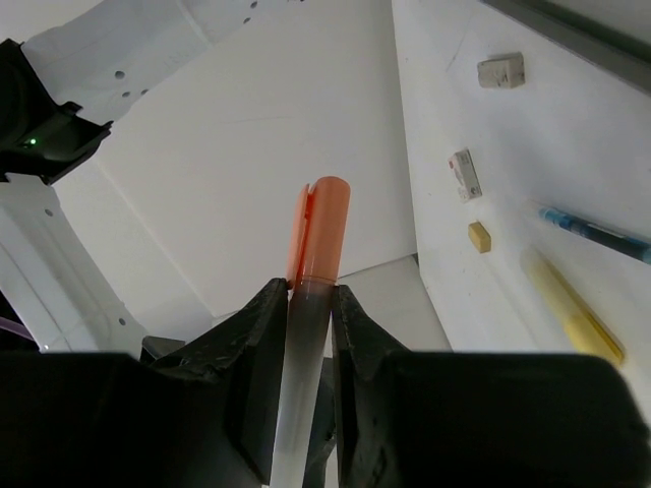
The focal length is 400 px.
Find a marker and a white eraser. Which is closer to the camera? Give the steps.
Marker: at (638, 249), depth: about 21.5 cm
White eraser: at (502, 71), depth: about 29.5 cm
Depths: 21.5 < 29.5
Closer to the camera: marker
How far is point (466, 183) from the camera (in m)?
0.439
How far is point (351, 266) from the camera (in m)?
1.042
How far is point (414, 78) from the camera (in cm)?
56.4
